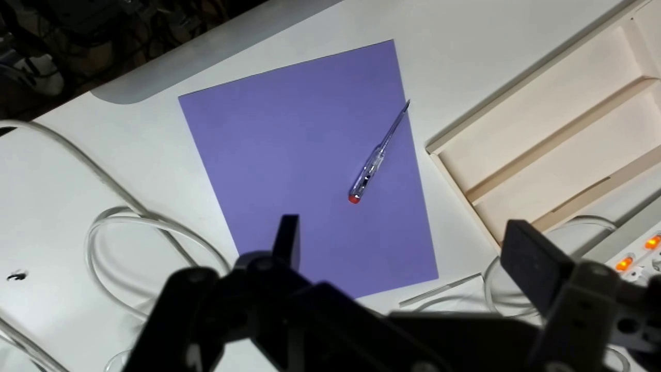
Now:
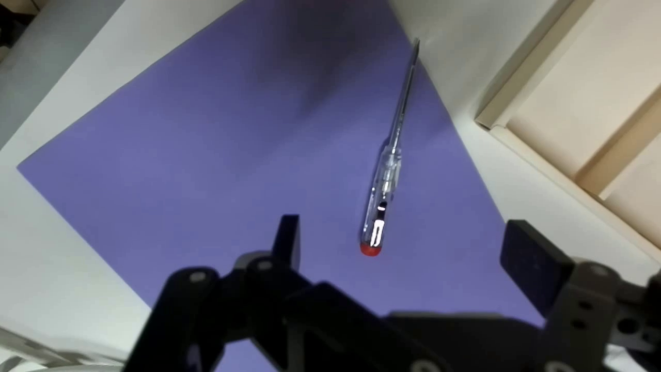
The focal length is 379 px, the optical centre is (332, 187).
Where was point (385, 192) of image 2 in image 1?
[371, 171]
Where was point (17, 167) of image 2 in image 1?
[178, 97]
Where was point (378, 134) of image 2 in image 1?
[374, 141]
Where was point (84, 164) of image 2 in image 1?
[216, 107]
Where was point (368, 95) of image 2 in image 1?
[377, 119]
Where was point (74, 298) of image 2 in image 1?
[175, 180]
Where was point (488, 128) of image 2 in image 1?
[429, 153]
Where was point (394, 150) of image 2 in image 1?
[382, 150]
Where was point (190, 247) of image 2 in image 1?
[255, 170]
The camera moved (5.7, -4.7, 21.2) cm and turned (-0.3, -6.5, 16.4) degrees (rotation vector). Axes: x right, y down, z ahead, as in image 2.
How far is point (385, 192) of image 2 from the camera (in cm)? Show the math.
Same point in image 1: (371, 171)
Lens distortion: small
Without the rotation = (371, 171) rotated by (0.3, 6.5, -16.4) degrees = (408, 152)
Shift in y = 152 - 192 = -40 px
Pixels from centre = 152 - 187 = -35 px
Depth = (focal length * move down - pixels from centre * move ahead) / shift = (379 * (-4.7) - (-35) * 21.2) / (-40) = (-1781.3 - (-742)) / (-40) = -1039.3 / (-40) = 26.0 cm
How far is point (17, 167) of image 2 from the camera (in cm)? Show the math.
Same point in image 1: (178, 97)
Lens distortion: small
Without the rotation = (178, 97) rotated by (0.3, 6.5, -16.4) degrees = (207, 138)
Shift in x = 207 - 17 = 190 px
Pixels from centre = 207 - 332 = -125 px
Depth = (focal length * move right - pixels from centre * move ahead) / shift = (379 * 5.7 - (-125) * 21.2) / 190 = (2160.3 - (-2650)) / 190 = 4810.3 / 190 = 25.3 cm
